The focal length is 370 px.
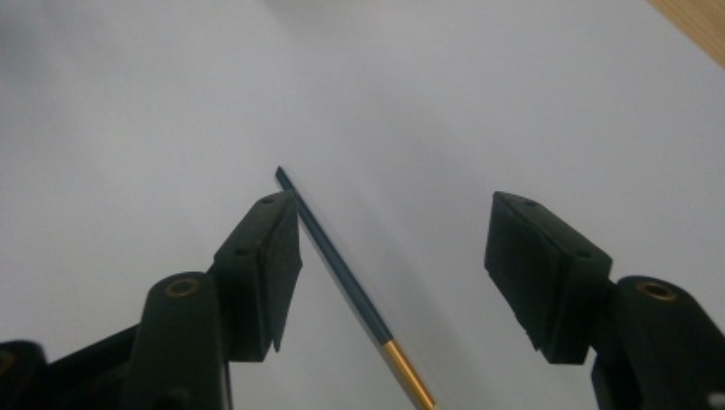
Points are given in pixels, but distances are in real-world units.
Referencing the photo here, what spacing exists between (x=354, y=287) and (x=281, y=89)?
125mm

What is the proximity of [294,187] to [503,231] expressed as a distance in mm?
136

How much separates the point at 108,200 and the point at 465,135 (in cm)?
20.4

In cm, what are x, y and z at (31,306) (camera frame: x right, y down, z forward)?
(-16.2, 5.0, 18.2)

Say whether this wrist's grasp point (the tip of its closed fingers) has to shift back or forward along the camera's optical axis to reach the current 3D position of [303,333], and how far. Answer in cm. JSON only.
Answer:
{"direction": "forward", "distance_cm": 7.3}

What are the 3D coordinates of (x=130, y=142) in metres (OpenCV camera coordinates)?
(-0.130, -0.035, 0.209)

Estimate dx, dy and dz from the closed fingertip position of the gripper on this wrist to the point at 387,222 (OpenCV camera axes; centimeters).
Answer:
(0.5, 0.3, 9.2)

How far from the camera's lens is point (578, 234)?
0.077 metres

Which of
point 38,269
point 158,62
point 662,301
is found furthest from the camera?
point 158,62

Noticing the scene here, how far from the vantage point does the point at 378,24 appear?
24.2 centimetres

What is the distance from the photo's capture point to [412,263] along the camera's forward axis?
19.8cm

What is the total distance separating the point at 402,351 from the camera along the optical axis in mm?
185

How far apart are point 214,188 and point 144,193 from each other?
1.47 inches

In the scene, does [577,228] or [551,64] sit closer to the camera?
[577,228]

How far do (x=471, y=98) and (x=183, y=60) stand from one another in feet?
0.583

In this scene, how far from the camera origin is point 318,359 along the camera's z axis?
18.2 cm

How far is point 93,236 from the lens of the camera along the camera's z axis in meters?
0.193

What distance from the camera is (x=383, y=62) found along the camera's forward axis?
0.234 metres

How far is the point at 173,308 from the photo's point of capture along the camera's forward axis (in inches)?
2.43

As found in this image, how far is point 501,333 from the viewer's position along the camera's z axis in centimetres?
19.0

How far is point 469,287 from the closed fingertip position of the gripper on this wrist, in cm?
10.4

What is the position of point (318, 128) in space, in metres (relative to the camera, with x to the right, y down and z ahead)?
(-0.025, -0.044, 0.218)

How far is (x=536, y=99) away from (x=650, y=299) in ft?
0.646

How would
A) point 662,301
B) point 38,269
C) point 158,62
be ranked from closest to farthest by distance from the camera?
point 662,301, point 38,269, point 158,62

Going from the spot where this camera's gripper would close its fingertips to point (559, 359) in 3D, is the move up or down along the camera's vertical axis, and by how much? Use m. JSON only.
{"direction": "down", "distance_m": 0.025}

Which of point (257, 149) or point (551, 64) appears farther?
point (551, 64)
